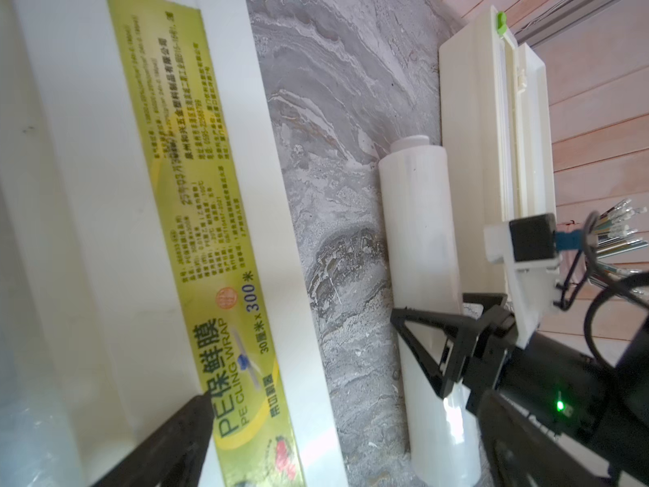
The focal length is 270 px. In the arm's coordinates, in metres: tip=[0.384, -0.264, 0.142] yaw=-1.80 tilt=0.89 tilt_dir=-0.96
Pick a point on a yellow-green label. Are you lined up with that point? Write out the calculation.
Yellow-green label: pixel (160, 33)
Going straight down, the gripper lands at: (294, 379)
Gap right in the image ≈ -0.060 m
Gap up in the image ≈ 0.121 m
Image right, in the arm's axes = (cos(yaw), sin(yaw)) = (cos(-1.80), sin(-1.80)) = (-0.227, -0.974)
Image up, in the arm's axes = (-sin(yaw), cos(yaw)) = (0.974, -0.227)
Move = gap right × image right + gap up × image up = -0.060 × (-0.227, -0.974) + 0.121 × (0.974, -0.227) = (0.131, 0.031) m
Target = tip + move = (0.384, -0.264) + (0.131, 0.031) = (0.515, -0.233) m
Distance to move = √(0.131² + 0.031²) = 0.135 m
Lined up (within 0.02 m)? 0.135 ≥ 0.02, so no
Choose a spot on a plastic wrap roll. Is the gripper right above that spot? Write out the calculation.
Plastic wrap roll: pixel (414, 169)
Going straight down, the gripper lands at: (294, 379)
Gap right in the image ≈ 0.142 m
Gap up in the image ≈ 0.142 m
Image right, in the arm's axes = (cos(yaw), sin(yaw)) = (cos(-1.80), sin(-1.80)) = (-0.227, -0.974)
Image up, in the arm's axes = (-sin(yaw), cos(yaw)) = (0.974, -0.227)
Move = gap right × image right + gap up × image up = 0.142 × (-0.227, -0.974) + 0.142 × (0.974, -0.227) = (0.106, -0.171) m
Target = tip + move = (0.384, -0.264) + (0.106, -0.171) = (0.490, -0.435) m
Distance to move = √(0.106² + (-0.171)²) = 0.201 m
Lined up (within 0.02 m)? 0.201 ≥ 0.02, so no
